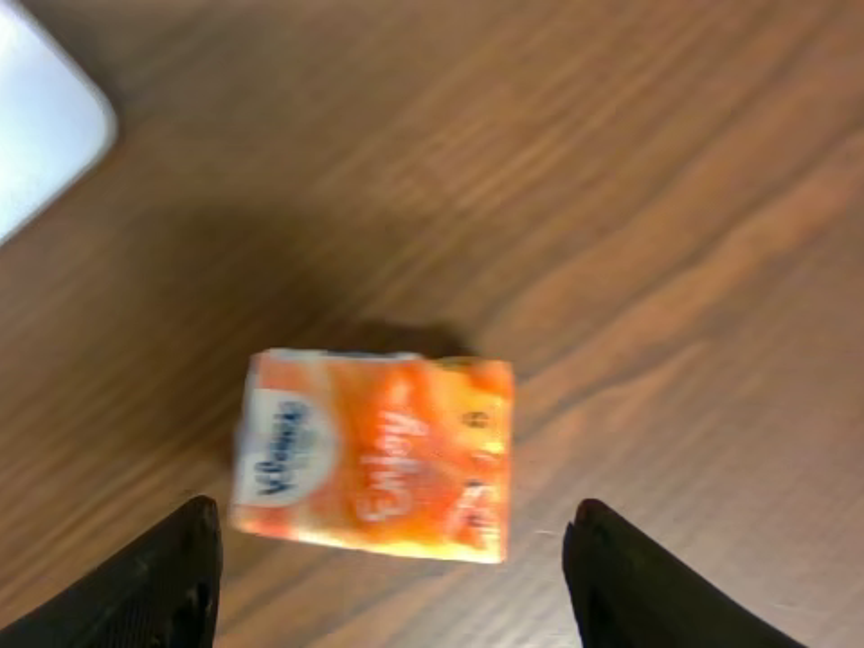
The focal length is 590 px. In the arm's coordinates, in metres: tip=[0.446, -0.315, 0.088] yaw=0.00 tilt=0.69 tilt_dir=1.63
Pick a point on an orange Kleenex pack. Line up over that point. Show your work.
Orange Kleenex pack: pixel (371, 456)
Spot straight below the gripper: (396, 507)
Offset right in the picture ≈ -0.006 m
Offset up in the picture ≈ 0.012 m
Picture right, in the arm's axes = (cos(yaw), sin(yaw)) = (cos(0.00), sin(0.00)) = (1.000, 0.000)
Picture up, in the arm's axes = (-sin(yaw), cos(yaw)) = (0.000, 1.000)
Move = offset right × picture right + offset up × picture up = -0.006 × (1.000, 0.000) + 0.012 × (0.000, 1.000) = (-0.006, 0.012) m
Target = tip + move = (0.446, -0.315) + (-0.006, 0.012) = (0.440, -0.303) m
Length of the move = √((-0.006)² + 0.012²) = 0.013 m
Lined up to begin with (within 0.02 m)? 0.013 < 0.02, so yes
